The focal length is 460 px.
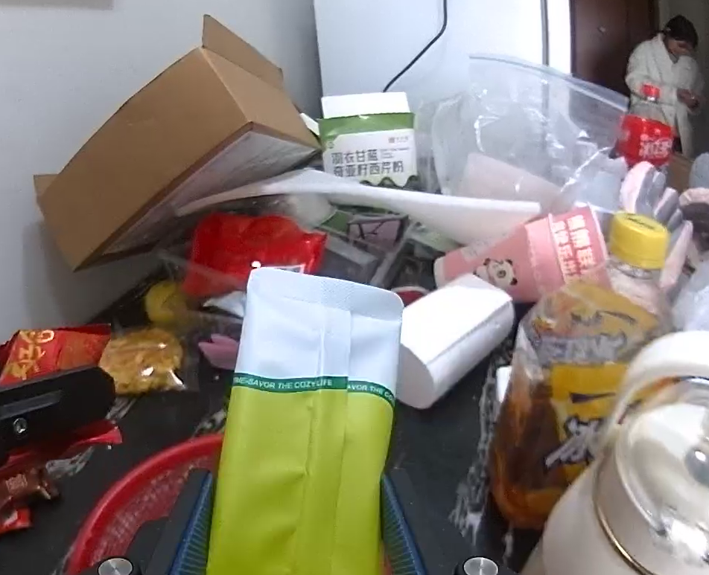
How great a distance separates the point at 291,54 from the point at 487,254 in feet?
2.384

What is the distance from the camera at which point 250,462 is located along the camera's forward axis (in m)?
0.106

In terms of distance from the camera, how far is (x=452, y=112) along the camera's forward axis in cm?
52.3

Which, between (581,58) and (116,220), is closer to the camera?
(116,220)

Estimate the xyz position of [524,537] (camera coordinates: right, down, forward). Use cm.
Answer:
(11.7, 15.6, 25.2)

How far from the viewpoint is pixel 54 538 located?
0.239 meters

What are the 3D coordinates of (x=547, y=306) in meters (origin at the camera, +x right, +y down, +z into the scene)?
(0.102, 0.007, 0.229)

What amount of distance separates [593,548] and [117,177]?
16.54 inches

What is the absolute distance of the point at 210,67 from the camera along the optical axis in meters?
0.328

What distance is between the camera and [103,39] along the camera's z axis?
1.526 feet

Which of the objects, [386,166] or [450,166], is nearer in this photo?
[450,166]

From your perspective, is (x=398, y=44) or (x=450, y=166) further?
(x=398, y=44)

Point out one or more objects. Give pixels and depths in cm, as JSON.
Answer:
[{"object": "orange drink bottle", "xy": [583, 373], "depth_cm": 19.3}, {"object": "green-and-white pouch", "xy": [299, 469], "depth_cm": 10.7}, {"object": "cream jug", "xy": [679, 492], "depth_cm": 11.3}]

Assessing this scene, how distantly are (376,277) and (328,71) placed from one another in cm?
63.2

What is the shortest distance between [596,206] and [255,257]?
0.370 m

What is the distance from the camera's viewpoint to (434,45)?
2.579 feet

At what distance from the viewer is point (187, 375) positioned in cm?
39.6

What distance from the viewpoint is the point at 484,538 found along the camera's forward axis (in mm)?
255
